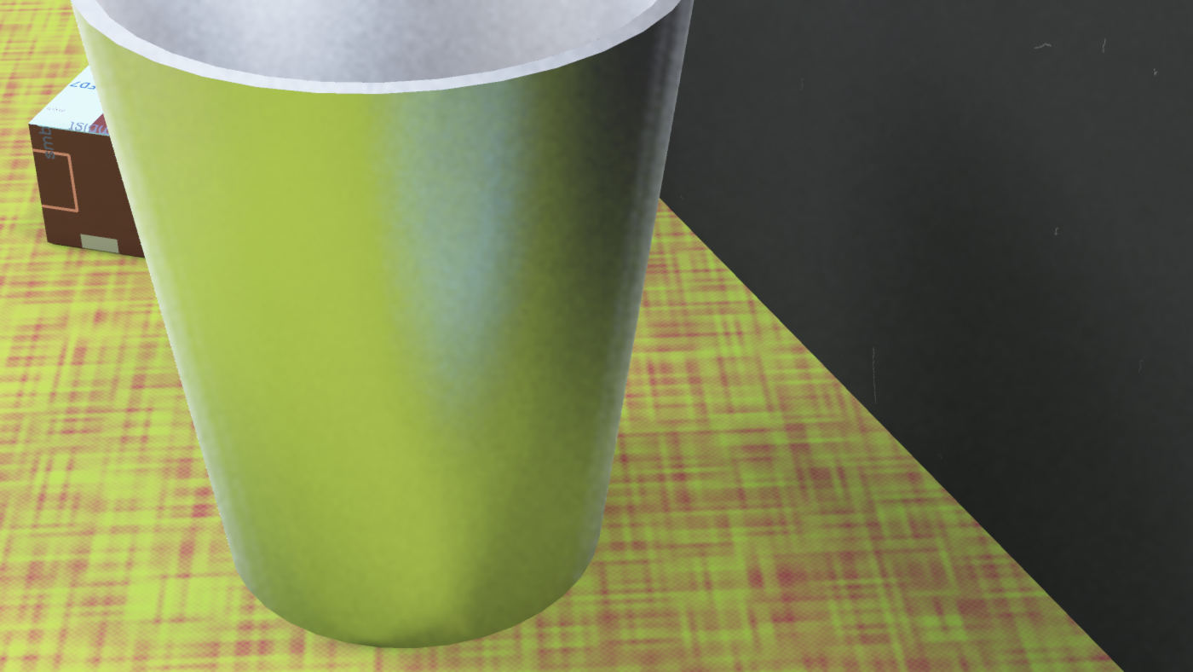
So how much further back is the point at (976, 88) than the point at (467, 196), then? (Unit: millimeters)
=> Just about 52mm.
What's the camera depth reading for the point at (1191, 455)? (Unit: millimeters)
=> Approximately 295mm.
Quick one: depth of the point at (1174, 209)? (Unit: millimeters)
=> Roughly 286mm.
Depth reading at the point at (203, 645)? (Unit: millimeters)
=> It's roughly 327mm from the lens.
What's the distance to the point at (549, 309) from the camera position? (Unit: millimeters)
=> Its depth is about 292mm.
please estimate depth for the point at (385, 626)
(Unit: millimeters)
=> Estimated at 324mm.
